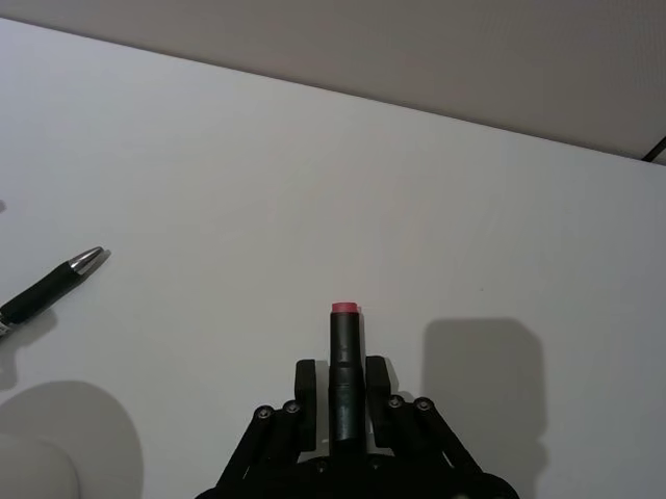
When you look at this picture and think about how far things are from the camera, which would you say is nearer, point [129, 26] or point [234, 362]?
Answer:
Point [234, 362].
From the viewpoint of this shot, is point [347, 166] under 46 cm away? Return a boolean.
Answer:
True
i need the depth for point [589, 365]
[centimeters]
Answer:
19.2 cm.
